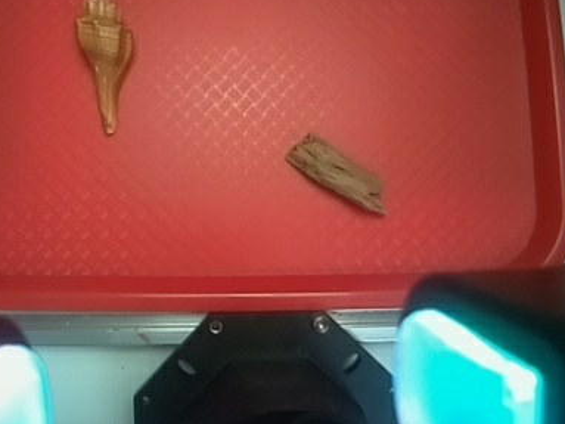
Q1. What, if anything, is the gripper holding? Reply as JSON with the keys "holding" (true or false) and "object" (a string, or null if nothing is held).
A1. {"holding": false, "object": null}

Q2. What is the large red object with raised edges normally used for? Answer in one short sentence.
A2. It is a tray, normally used for carrying or serving things such as food.

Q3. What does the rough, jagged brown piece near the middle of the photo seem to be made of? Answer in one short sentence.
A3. It seems to be made of weathered wood.

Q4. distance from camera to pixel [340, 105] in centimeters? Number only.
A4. 31.5

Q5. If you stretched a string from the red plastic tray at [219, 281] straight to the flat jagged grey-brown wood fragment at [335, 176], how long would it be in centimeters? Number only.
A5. 9.6

